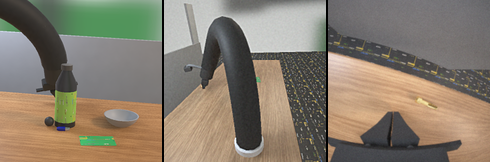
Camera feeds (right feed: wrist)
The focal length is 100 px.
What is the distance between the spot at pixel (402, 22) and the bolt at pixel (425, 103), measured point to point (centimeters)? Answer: ~40.7 cm.
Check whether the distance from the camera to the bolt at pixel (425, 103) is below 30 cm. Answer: Yep.
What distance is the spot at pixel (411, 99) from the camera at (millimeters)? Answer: ~132 mm.
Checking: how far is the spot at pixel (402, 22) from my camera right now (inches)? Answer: ~16.3 in.
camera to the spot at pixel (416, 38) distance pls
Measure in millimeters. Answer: ~555 mm.
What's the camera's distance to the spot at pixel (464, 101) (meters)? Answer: ~0.157 m.
